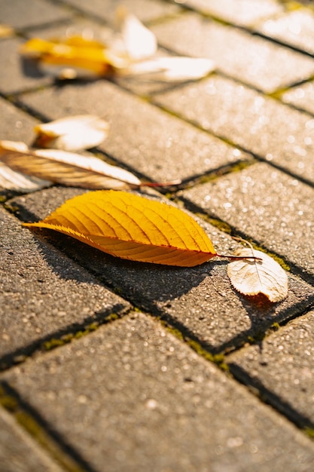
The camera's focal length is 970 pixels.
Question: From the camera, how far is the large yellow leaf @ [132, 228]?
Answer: 469 millimeters.

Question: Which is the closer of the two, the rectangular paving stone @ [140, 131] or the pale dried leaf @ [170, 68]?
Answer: The rectangular paving stone.

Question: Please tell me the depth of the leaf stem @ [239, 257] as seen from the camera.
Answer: 476 millimeters.

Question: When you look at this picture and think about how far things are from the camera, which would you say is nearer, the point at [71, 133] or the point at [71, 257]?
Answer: The point at [71, 257].

